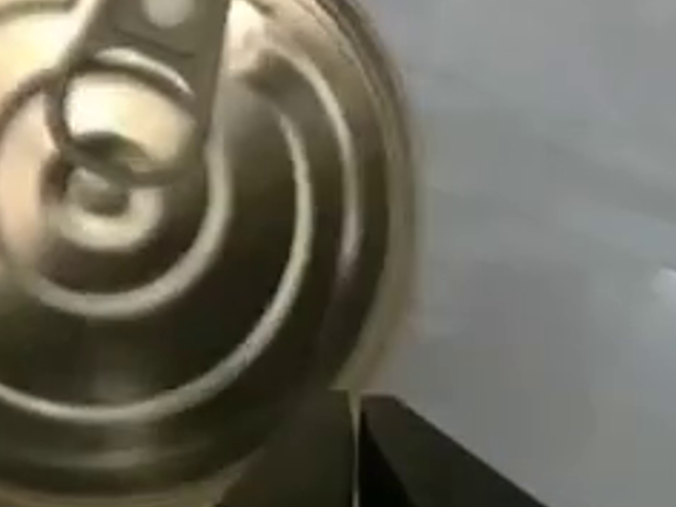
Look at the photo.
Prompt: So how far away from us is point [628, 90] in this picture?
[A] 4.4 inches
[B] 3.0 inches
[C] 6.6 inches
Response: C

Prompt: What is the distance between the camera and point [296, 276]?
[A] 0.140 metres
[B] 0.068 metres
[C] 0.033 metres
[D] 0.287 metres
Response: A

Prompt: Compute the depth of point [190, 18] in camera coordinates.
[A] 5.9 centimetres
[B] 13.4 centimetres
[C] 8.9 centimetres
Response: B

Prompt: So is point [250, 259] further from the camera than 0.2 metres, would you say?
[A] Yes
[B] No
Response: B

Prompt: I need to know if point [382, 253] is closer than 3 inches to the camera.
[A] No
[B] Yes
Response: A

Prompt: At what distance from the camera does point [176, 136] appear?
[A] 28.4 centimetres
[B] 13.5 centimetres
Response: B

